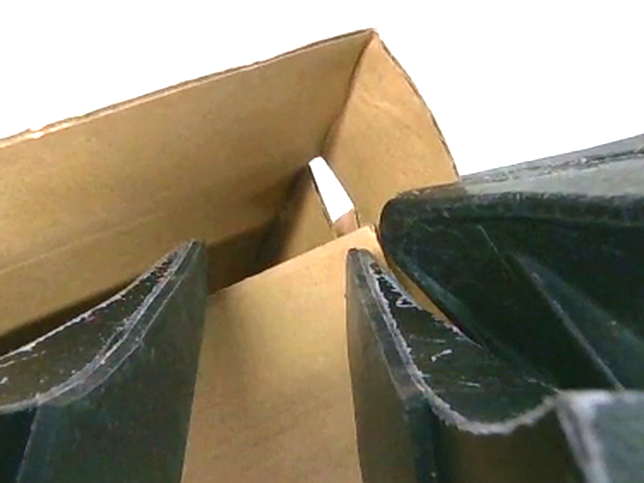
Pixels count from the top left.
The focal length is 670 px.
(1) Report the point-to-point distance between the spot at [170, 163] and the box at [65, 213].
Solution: 2.4 centimeters
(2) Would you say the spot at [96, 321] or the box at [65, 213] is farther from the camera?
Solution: the box at [65, 213]
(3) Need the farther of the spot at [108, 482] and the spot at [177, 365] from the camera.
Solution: the spot at [177, 365]
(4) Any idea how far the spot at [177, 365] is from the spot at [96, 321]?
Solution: 2.1 centimeters
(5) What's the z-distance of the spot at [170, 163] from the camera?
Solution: 13.6 centimeters
